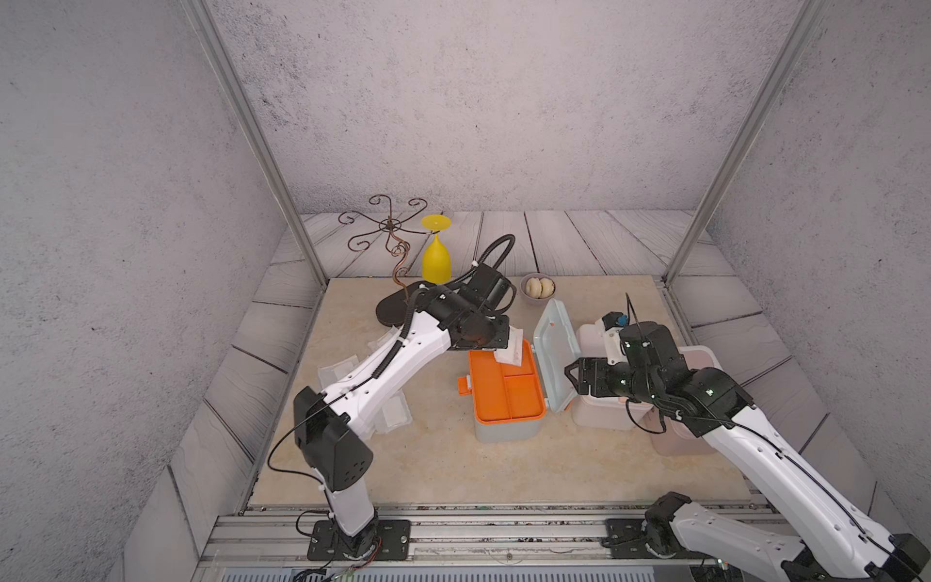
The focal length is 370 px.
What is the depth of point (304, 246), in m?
1.127
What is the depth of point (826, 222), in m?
0.713
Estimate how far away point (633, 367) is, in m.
0.552
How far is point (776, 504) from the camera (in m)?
0.434
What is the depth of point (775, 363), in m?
0.838
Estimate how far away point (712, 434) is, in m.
0.465
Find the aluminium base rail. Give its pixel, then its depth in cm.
(485, 536), 75.5 cm
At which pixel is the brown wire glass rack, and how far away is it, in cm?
(396, 305), 115.0 cm
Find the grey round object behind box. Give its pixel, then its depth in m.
(536, 288), 1.126 m
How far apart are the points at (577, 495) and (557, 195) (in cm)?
77.1
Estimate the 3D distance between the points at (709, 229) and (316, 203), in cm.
114.0
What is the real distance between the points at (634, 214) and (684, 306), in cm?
36.3
